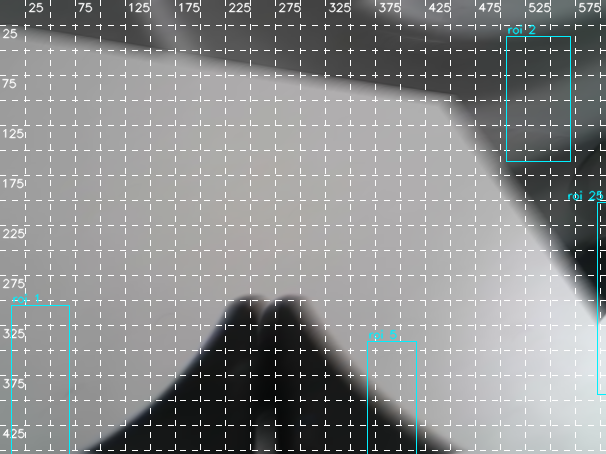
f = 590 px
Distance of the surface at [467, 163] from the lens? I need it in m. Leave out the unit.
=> 0.623
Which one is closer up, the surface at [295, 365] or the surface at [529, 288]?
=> surface at [295, 365]
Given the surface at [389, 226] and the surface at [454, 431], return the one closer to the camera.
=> surface at [454, 431]
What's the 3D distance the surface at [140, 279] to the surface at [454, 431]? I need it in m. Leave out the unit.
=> 0.199
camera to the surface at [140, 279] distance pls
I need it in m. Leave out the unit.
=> 0.357
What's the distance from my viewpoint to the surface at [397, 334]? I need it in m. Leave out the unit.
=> 0.384
